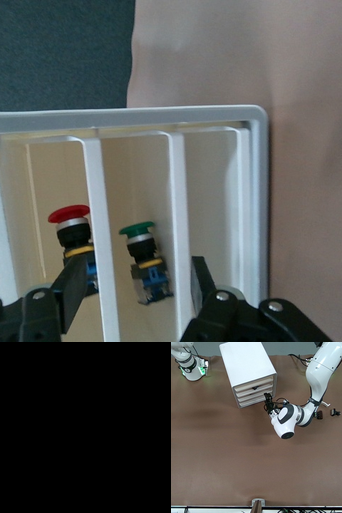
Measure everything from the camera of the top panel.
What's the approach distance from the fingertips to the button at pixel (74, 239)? 10.3 centimetres
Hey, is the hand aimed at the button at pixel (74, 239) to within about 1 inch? no
